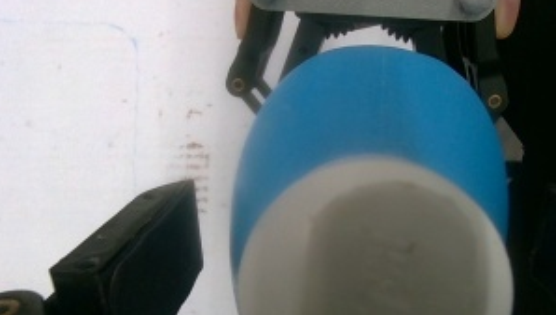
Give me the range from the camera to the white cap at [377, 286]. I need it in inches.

2.2 in.

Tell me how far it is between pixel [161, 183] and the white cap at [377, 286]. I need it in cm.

40.0 cm.

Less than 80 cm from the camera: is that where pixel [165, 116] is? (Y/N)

Y.

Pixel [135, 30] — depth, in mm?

431 mm.

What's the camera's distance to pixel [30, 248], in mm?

456 mm.

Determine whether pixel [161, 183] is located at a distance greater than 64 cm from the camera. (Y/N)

N.

